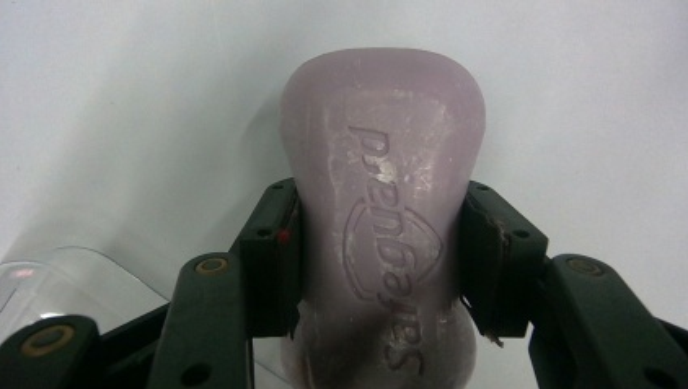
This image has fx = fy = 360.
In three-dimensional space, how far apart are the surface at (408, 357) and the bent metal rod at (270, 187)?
I can't spot any bent metal rod.

Give the pixel coordinates of a lilac soap bar.
(387, 220)

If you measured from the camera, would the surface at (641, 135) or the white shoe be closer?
No white shoe in view, so I can't say.

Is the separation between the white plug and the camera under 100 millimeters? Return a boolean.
This photo doesn't show any white plug.

